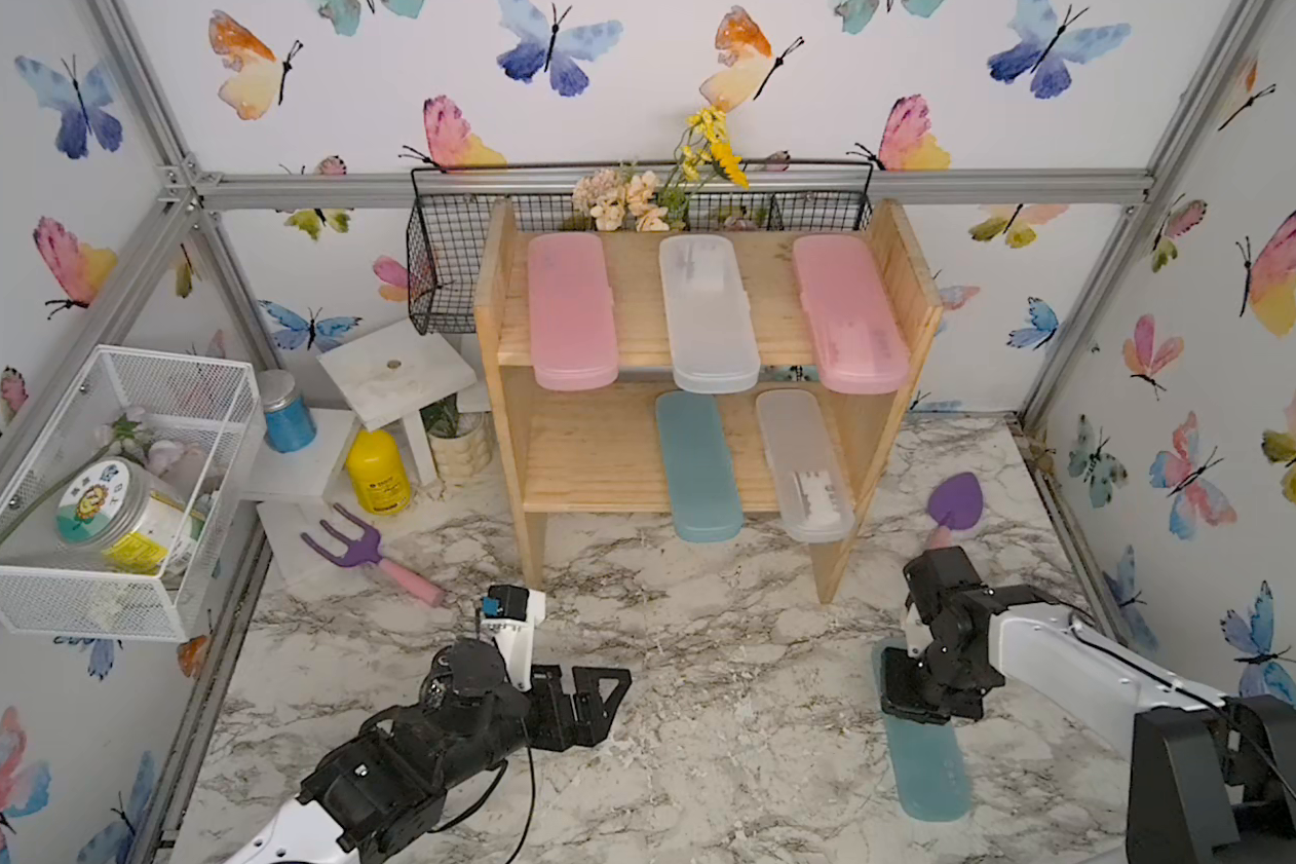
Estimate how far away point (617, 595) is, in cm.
103.1
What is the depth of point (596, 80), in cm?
89.2
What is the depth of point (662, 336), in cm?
68.9
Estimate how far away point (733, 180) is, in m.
0.90
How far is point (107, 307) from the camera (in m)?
0.80
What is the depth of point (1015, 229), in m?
1.03
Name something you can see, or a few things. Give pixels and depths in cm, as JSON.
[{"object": "round colourful tin", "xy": [106, 500], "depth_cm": 64.4}, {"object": "white small stool", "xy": [393, 373], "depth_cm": 97.3}, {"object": "small potted plant", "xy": [460, 442], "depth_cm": 109.3}, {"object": "black wire basket", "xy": [449, 200], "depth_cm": 94.3}, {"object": "yellow bottle", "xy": [377, 477], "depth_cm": 103.5}, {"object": "white step block", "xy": [287, 488], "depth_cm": 96.7}]
